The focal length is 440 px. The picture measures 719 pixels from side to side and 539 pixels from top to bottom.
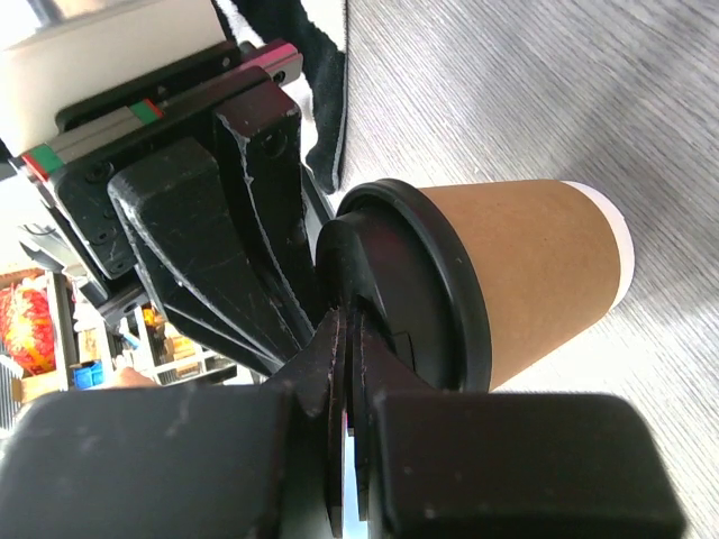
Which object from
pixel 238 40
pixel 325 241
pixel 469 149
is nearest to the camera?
pixel 325 241

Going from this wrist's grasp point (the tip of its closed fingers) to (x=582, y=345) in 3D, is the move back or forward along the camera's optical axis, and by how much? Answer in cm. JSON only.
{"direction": "forward", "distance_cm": 4.8}

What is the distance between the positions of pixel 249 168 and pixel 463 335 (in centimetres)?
7.2

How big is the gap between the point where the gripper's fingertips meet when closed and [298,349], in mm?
21

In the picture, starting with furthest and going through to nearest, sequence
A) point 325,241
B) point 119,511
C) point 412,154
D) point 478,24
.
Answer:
point 412,154
point 478,24
point 325,241
point 119,511

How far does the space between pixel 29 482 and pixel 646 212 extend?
0.598ft

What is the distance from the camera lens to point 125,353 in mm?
3603

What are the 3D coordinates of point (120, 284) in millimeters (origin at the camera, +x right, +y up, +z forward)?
(-89, -6, 162)

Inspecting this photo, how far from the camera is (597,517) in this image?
2.9cm

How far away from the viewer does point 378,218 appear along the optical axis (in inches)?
5.37

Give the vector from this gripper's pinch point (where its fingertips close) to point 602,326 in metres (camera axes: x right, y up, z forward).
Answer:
(0.105, -0.006, 0.036)

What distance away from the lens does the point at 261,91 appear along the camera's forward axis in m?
0.114

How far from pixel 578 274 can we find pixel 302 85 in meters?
0.291

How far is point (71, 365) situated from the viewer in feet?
11.379

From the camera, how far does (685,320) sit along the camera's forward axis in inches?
6.06

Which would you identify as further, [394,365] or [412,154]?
[412,154]

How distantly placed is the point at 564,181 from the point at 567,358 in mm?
85

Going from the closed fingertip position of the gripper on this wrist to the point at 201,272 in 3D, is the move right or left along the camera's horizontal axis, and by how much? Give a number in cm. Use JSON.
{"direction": "left", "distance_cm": 4.1}

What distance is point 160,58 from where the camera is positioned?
0.347 ft

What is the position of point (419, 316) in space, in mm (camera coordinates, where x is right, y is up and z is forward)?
(16, -13, 119)

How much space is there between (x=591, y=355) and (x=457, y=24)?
17.1 centimetres

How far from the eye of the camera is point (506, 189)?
0.156 meters

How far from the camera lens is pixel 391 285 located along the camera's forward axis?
12.1 centimetres

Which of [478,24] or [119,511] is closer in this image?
[119,511]

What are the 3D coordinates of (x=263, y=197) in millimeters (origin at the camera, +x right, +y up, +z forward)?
(-28, 20, 125)

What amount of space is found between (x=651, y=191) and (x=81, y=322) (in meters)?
4.247

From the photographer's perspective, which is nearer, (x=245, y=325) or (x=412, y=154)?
(x=245, y=325)
